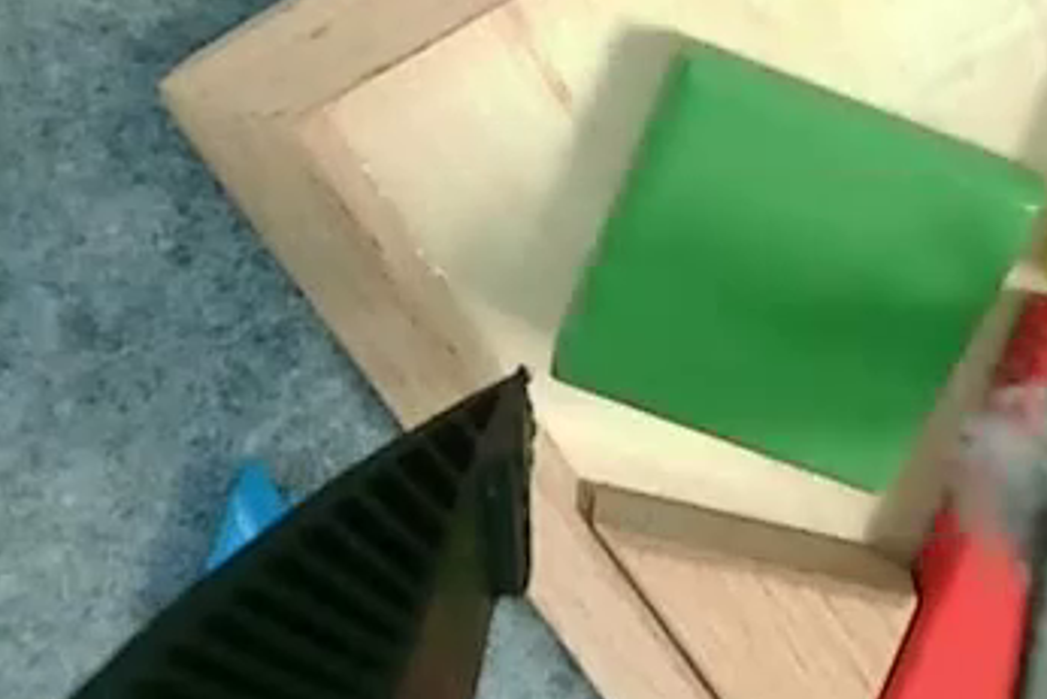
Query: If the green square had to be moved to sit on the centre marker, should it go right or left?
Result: left
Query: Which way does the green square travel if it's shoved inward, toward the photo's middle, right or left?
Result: left
